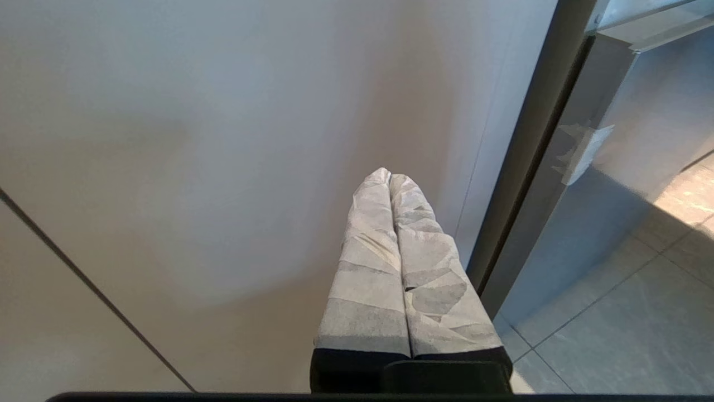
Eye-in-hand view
Which one is farther, camera-wise: point column 574, row 33 or point column 342, row 162? point column 574, row 33
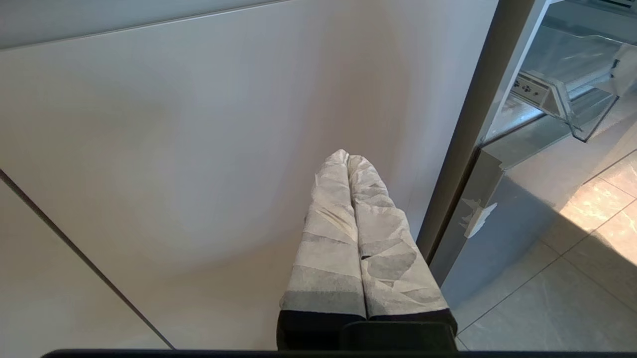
Which one is farther, camera-wise: point column 118, row 46 or point column 458, row 195? point column 458, row 195
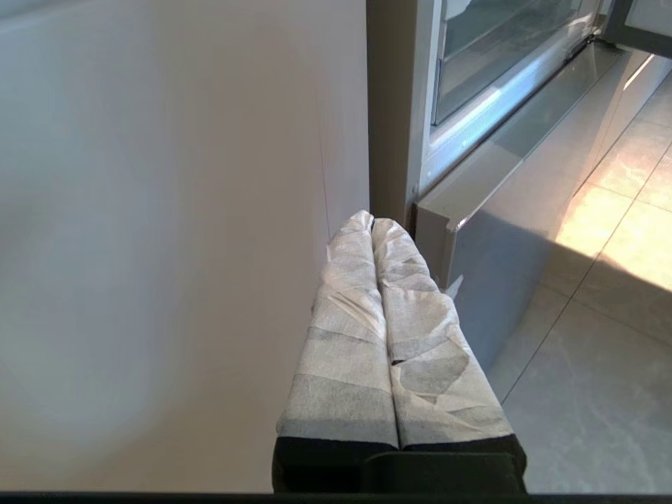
Which one is farther, camera-wise: point column 587, row 382 or point column 147, row 26? point column 587, row 382
